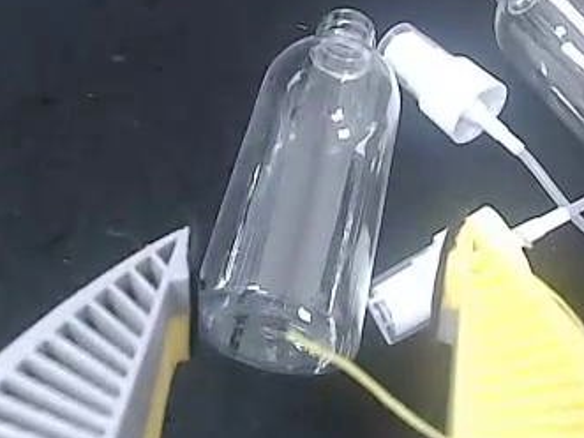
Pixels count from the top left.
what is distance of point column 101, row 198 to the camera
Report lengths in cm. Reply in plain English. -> Measured from the camera, point column 101, row 198 is 25.7 centimetres away.
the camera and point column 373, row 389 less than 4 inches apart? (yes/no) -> no
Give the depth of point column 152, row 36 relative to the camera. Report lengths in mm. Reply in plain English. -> In this image, the depth of point column 152, row 36 is roughly 304 millimetres.
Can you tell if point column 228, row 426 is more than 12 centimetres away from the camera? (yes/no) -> yes
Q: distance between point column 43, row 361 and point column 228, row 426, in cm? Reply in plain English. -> Measured in 3D, the distance from point column 43, row 361 to point column 228, row 426 is 12.1 centimetres.
